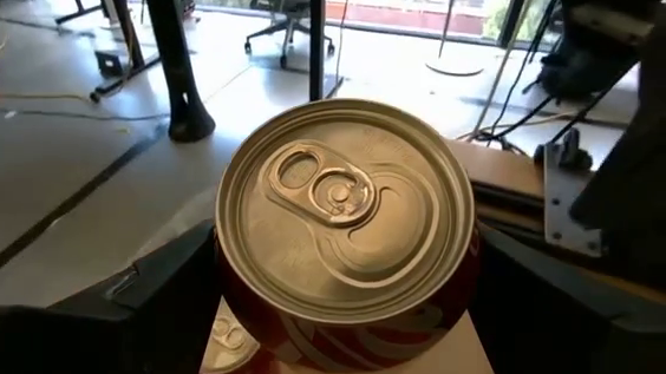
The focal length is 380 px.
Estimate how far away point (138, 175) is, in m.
1.862
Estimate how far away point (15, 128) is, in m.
2.234
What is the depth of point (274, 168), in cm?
8.7
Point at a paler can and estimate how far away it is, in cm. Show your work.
Position in the image: (350, 238)
Edges: (219, 248), (473, 222)
Span in the image = √((473 - 219)² + (248 - 222)²) = 255 px
Real span ≈ 5.3 cm
Depth = focal length · real span / span in the image = 380 · 5.3 / 255 = 7.9 cm
